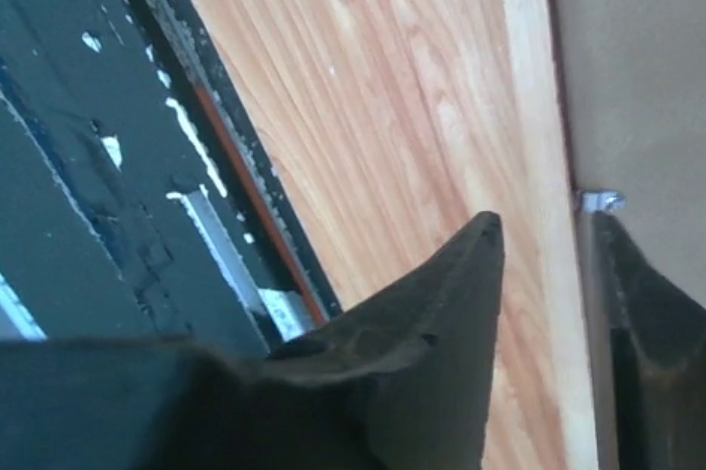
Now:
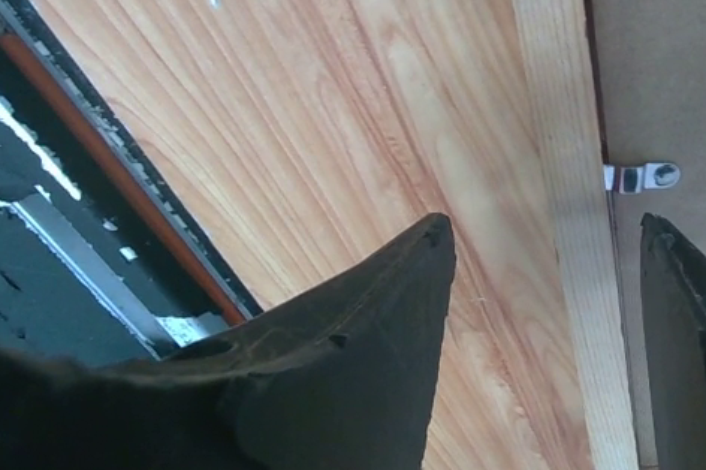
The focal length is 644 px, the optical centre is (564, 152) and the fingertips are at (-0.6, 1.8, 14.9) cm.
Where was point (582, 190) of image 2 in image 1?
[557, 209]
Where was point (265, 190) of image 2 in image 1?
[347, 198]
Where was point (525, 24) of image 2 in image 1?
[521, 95]
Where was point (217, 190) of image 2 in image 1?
[315, 196]
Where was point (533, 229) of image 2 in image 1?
[525, 236]
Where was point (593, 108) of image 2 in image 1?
[565, 152]
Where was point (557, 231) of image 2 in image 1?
[540, 237]
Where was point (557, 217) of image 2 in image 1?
[540, 228]
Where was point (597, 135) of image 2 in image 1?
[568, 171]
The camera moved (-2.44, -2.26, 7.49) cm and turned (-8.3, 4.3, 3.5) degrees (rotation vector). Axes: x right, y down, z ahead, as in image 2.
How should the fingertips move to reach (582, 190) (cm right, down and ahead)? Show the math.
Match in image 1: (557, 209)
Lens distortion: small
With the camera's turn undone = (557, 209) rotated by (8.3, -4.3, -3.5) degrees = (509, 117)
Shift in x = 509 - 582 = -73 px
Pixels from centre = 509 - 564 = -55 px
Depth = (focal length · move right - pixels from centre · move ahead) / shift = (644 · (-2.44) - (-55) · 7.49) / (-73) = (-1571.36 - (-411.95)) / (-73) = -1159.41 / (-73) = 15.9 cm
Right of the camera = (x - centre x) · depth / focal length = (582 - 564) · 15.9 / 644 = 0.4 cm
Down from the camera = (y - centre y) · depth / focal length = (190 - 152) · 15.9 / 644 = 0.9 cm
From the fingertips = (right, down, depth) - fingertips = (0.4, 0.9, 15.9) - (-0.6, 1.8, 14.9) = (1.0, -0.9, 1.0) cm
Is that point where the fingertips would close? maybe
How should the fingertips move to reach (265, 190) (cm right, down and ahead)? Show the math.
Match in image 1: (347, 198)
Lens distortion: small
With the camera's turn undone = (347, 198) rotated by (8.3, -4.3, -3.5) degrees = (292, 120)
Shift in y = 120 - 190 = -70 px
Pixels from centre = 120 - 152 = -32 px
Depth = (focal length · move down - pixels from centre · move ahead) / shift = (644 · (-2.26) - (-32) · 7.49) / (-70) = (-1455.44 - (-239.68)) / (-70) = -1215.76 / (-70) = 17.4 cm
Right of the camera = (x - centre x) · depth / focal length = (265 - 564) · 17.4 / 644 = -8.1 cm
Down from the camera = (y - centre y) · depth / focal length = (190 - 152) · 17.4 / 644 = 1.0 cm
From the fingertips = (right, down, depth) - fingertips = (-8.1, 1.0, 17.4) - (-0.6, 1.8, 14.9) = (-7.5, -0.8, 2.5) cm
Is that point where the fingertips would close? no
